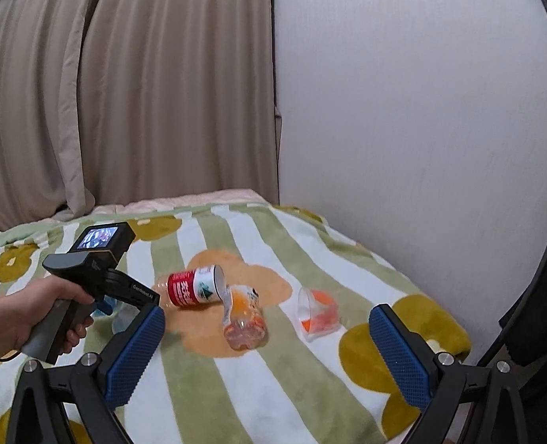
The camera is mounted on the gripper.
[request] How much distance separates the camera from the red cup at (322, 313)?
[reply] Around 13.0 inches.
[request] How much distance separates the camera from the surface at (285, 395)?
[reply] Around 9.3 inches.
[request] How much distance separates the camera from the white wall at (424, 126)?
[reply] Around 19.4 inches.
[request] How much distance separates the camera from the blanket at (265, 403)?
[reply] Around 8.9 inches.
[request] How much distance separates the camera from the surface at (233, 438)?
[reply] Around 7.1 inches.
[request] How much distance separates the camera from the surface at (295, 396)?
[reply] Around 9.2 inches.
